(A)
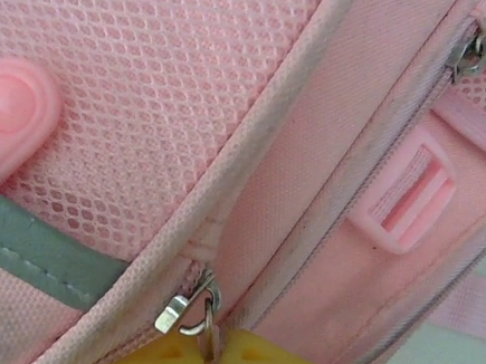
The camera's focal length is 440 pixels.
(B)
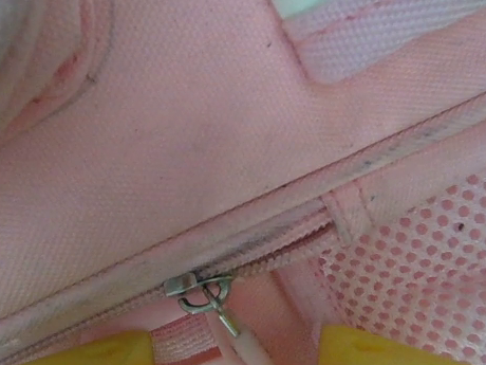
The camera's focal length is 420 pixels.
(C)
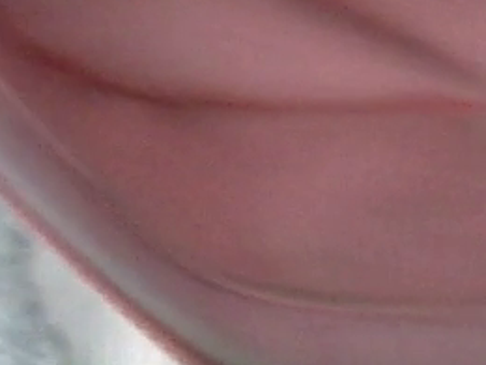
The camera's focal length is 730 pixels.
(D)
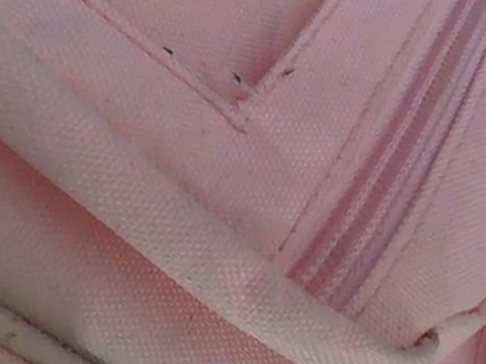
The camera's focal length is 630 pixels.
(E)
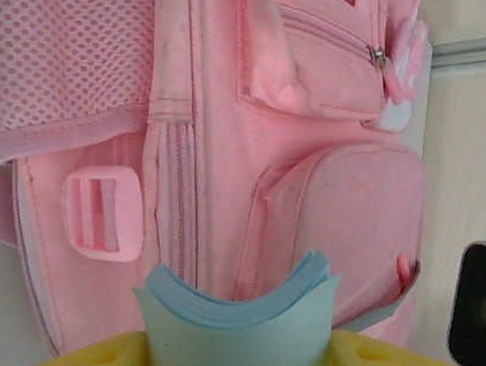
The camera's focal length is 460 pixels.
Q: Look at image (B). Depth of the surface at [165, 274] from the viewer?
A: ~7.7 cm.
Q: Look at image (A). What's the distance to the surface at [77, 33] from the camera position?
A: ~6.4 cm.
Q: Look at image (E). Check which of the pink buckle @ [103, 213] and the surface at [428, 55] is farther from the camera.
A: The surface at [428, 55].
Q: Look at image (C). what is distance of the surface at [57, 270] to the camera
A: ~23.3 cm.
